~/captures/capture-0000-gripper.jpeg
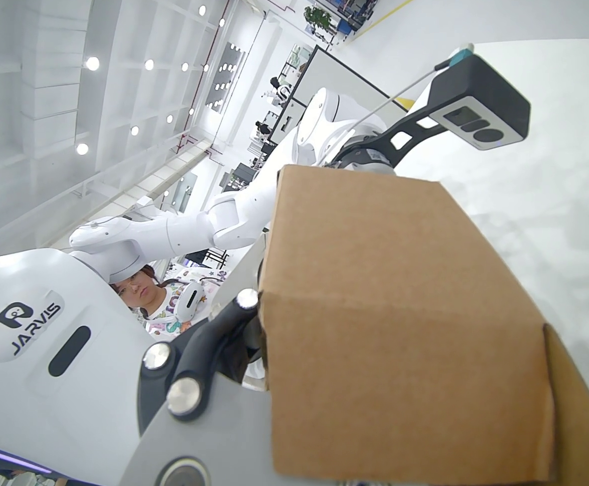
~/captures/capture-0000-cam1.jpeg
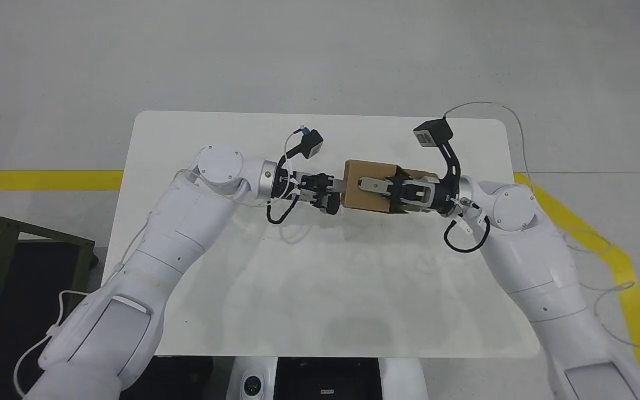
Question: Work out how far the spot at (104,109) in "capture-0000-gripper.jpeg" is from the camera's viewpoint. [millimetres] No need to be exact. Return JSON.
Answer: {"result_mm": 3939}

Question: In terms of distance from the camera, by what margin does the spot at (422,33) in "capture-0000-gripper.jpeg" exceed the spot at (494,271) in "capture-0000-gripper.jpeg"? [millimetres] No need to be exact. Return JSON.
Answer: {"result_mm": 1583}

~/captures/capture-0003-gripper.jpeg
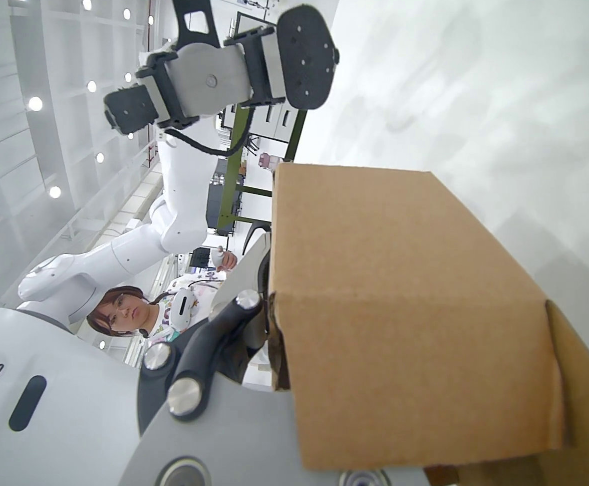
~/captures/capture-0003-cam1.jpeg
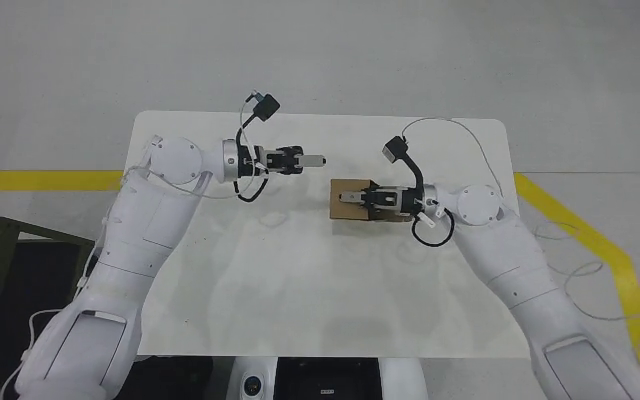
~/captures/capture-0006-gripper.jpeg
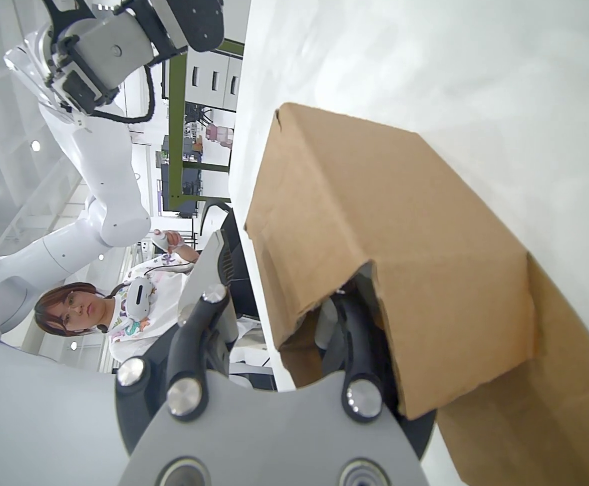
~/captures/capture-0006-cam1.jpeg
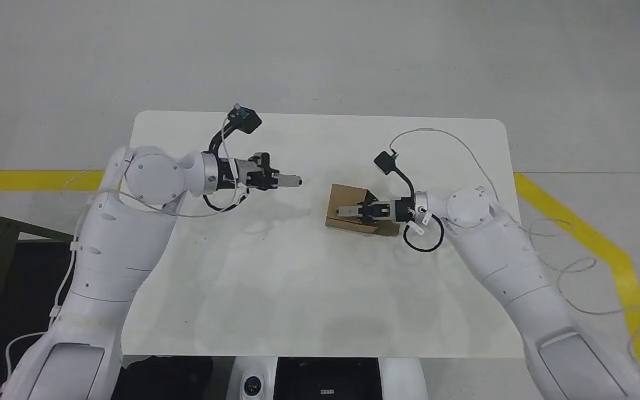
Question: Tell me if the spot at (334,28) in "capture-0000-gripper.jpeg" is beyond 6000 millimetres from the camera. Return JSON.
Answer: {"result": false}

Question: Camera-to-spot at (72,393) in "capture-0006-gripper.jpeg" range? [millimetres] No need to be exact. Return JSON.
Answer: {"result_mm": 344}

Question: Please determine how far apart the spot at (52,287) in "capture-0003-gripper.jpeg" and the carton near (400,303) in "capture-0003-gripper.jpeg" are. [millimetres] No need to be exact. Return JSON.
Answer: {"result_mm": 619}

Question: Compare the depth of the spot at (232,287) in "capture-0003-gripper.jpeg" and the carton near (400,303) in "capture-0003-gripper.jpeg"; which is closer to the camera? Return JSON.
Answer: {"result": "carton near (400,303) in \"capture-0003-gripper.jpeg\""}

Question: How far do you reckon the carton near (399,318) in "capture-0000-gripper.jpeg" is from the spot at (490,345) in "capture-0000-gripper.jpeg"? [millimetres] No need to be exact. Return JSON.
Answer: {"result_mm": 25}

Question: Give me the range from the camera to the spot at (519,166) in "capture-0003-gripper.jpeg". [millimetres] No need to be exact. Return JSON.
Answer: {"result_mm": 136}

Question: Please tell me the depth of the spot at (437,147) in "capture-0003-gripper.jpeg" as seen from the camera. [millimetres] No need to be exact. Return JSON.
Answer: {"result_mm": 196}

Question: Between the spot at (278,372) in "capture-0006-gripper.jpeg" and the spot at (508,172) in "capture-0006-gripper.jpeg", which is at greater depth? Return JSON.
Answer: {"result": "spot at (278,372) in \"capture-0006-gripper.jpeg\""}

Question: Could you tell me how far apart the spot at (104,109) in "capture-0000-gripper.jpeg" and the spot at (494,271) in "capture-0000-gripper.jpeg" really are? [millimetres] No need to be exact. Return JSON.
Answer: {"result_mm": 5763}

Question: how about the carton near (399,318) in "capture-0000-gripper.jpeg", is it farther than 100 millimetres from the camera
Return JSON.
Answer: {"result": false}

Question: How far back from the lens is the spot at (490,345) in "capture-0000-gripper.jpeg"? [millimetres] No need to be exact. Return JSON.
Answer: {"result_mm": 61}

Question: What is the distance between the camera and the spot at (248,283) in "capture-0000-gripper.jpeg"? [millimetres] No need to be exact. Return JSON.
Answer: {"result_mm": 95}

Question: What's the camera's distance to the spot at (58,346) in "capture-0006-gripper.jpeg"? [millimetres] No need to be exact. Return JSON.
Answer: {"result_mm": 3848}

